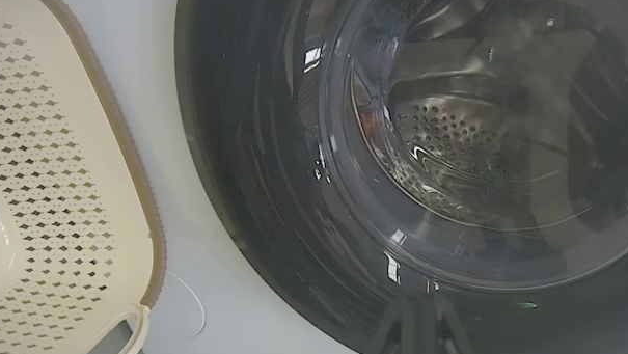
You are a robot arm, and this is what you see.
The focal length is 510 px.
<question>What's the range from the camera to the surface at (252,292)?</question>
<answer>It's about 520mm away.</answer>
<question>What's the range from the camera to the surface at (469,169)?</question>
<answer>It's about 402mm away.</answer>
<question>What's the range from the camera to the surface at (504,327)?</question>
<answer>It's about 394mm away.</answer>
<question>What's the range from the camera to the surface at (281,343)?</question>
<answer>It's about 545mm away.</answer>
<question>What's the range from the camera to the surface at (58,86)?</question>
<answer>It's about 449mm away.</answer>
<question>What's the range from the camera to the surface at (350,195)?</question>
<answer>It's about 422mm away.</answer>
